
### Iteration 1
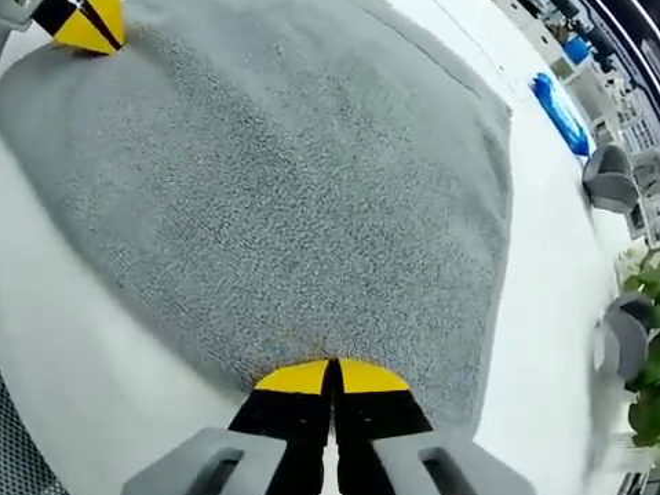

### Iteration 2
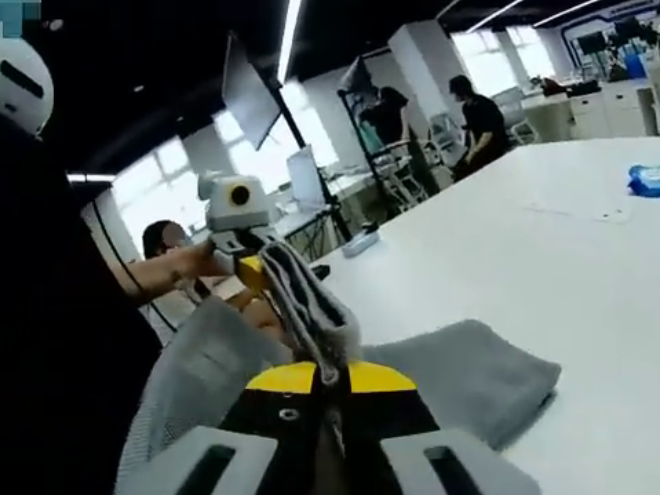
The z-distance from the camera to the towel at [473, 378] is 0.285 m.
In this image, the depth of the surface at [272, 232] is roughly 0.347 m.
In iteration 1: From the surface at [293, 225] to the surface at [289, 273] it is 0.022 m.
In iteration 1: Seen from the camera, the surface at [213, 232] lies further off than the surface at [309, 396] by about 0.035 m.
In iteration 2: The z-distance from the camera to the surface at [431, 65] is 3.685 m.
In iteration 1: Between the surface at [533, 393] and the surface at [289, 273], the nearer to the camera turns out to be the surface at [289, 273].
